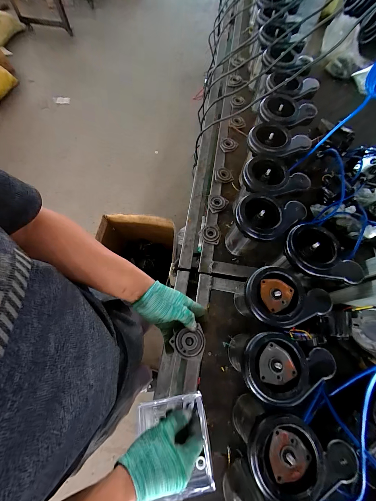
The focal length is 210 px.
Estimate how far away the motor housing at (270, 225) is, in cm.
58.0
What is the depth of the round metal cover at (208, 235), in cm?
65.8
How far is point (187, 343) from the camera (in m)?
0.40
